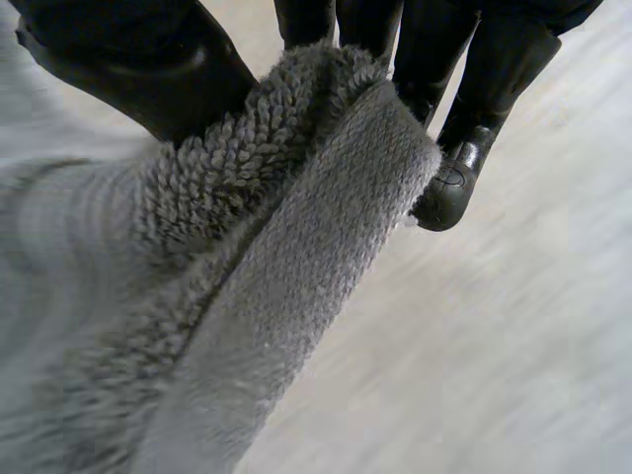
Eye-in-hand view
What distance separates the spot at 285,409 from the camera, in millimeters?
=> roughly 518 mm
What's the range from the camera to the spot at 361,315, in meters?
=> roughly 0.551 m
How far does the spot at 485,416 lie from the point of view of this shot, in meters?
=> roughly 0.513 m
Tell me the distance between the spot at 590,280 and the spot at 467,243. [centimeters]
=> roughly 18.2 cm
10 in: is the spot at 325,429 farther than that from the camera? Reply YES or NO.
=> YES
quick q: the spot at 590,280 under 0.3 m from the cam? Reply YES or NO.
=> NO
